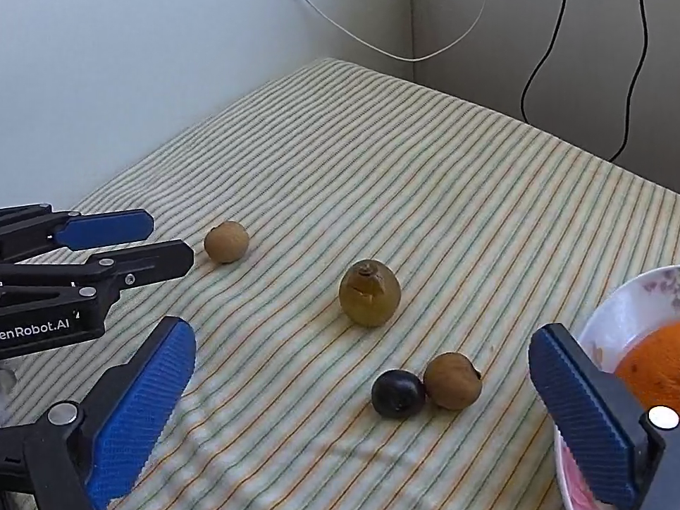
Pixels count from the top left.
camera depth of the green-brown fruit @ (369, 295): 21 cm
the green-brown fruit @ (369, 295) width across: 3 cm
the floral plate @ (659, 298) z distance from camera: 18 cm
